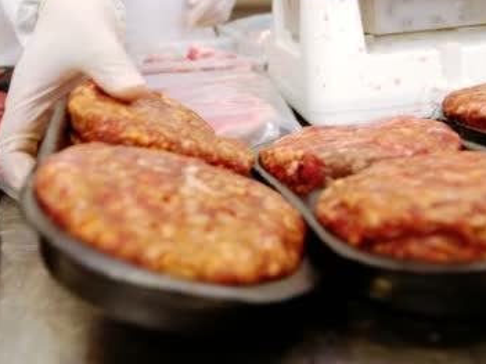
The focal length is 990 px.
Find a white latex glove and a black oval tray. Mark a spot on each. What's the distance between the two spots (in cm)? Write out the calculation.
White latex glove: at (56, 72), depth ≈ 68.3 cm
Black oval tray: at (146, 284), depth ≈ 47.1 cm
Offset across the image ≈ 13.7 cm
Depth offset = 68.3 − 47.1 = 21.2 cm
Distance = √(offset across the image² + depth offset²) = √(13.7² + 21.2²) = 25.2 cm
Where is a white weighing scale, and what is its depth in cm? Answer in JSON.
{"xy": [416, 29], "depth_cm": 79.7}
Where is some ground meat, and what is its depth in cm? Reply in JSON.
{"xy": [460, 208], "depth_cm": 49.8}
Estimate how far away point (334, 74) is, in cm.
75.8
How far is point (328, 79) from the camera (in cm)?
76.0
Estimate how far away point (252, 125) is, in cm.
74.9
